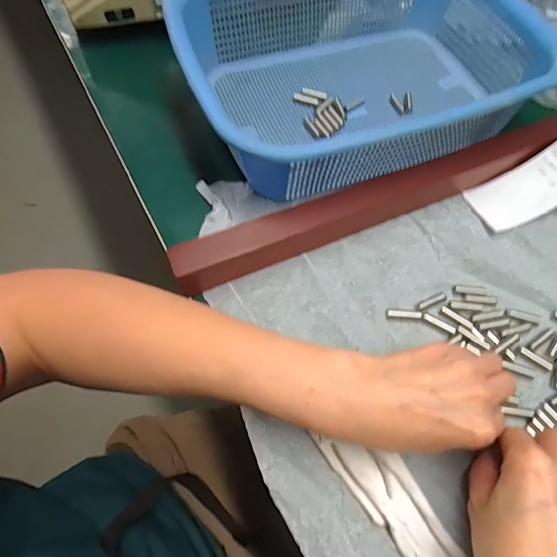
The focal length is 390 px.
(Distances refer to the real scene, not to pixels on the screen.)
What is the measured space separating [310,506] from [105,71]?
0.495 meters

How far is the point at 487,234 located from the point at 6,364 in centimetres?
37.1

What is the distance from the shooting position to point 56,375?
24.5 centimetres

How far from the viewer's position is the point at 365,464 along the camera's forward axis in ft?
0.848

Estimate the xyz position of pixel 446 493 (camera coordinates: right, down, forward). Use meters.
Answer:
(0.114, 0.146, 0.257)

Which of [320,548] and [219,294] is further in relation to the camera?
[219,294]

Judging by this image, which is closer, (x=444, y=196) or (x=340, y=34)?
(x=444, y=196)

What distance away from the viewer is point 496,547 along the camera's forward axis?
0.189 metres

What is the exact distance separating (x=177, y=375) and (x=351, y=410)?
100 mm

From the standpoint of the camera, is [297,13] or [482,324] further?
[297,13]

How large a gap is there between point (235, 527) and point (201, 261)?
0.980 feet

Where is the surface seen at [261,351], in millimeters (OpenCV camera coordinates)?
(-9, 43, 231)

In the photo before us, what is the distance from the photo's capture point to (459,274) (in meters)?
0.330

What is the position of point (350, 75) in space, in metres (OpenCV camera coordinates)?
(0.084, -0.234, 0.442)

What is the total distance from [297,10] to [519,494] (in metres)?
0.477

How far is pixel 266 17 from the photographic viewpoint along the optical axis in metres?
0.417

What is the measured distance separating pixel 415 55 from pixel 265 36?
7.05 inches

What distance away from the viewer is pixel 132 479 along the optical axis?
1.243 ft

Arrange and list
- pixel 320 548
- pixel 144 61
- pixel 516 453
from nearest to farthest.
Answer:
pixel 516 453
pixel 320 548
pixel 144 61

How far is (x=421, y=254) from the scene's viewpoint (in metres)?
0.338

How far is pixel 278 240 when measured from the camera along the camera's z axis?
0.309 m

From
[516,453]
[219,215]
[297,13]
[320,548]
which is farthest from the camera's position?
[297,13]

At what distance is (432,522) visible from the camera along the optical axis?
0.241m
